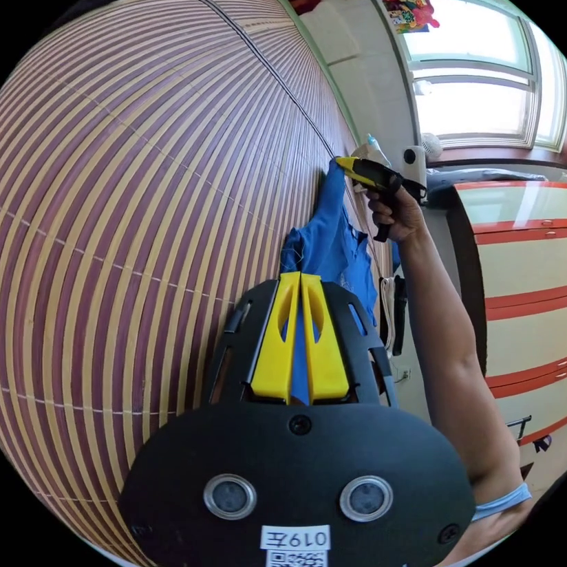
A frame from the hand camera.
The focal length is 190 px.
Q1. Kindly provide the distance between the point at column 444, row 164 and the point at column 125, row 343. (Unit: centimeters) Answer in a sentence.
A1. In the real scene, the point at column 444, row 164 and the point at column 125, row 343 are separated by 341.5 cm, point to point.

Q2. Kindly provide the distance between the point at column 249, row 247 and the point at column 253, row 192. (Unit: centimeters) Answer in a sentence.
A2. In the real scene, the point at column 249, row 247 and the point at column 253, row 192 are separated by 8.5 cm, point to point.

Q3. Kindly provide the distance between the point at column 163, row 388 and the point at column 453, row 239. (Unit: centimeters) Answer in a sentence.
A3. In the real scene, the point at column 163, row 388 and the point at column 453, row 239 are separated by 328.5 cm, point to point.

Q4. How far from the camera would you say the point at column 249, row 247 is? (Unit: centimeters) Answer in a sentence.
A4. Looking through the camera, the point at column 249, row 247 is about 24.8 cm away.

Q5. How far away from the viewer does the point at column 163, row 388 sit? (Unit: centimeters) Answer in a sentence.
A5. Measured from the camera, the point at column 163, row 388 is 14.4 cm away.

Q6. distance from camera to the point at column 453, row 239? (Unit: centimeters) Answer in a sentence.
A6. Measured from the camera, the point at column 453, row 239 is 209.0 cm away.

